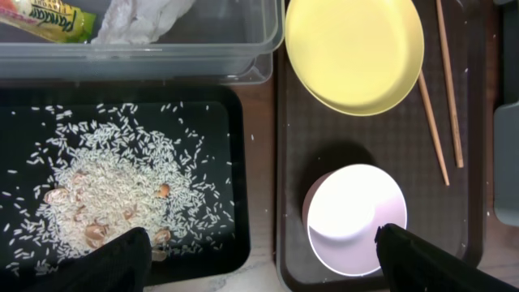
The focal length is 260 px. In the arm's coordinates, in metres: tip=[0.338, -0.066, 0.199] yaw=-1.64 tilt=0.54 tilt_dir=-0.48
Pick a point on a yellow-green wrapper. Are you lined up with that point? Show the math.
Yellow-green wrapper: at (54, 20)
Where the gripper would land: (217, 182)
Offset right in the image: about -0.155 m
Offset up in the image: about 0.155 m
Image right, in the arm's axes = (cos(yaw), sin(yaw)) = (cos(-1.64), sin(-1.64)) = (-0.069, -0.998)
Image up, in the arm's axes = (-sin(yaw), cos(yaw)) = (0.998, -0.069)
Move = offset right * image right + offset up * image up = -0.155 * (-0.069, -0.998) + 0.155 * (0.998, -0.069) = (0.165, 0.144) m
Target = tip + move = (0.338, -0.066) + (0.165, 0.144) = (0.503, 0.078) m
Distance to move = sqrt(0.165^2 + 0.144^2) = 0.219 m
Lined up (within 0.02 m)? 0.219 >= 0.02, so no
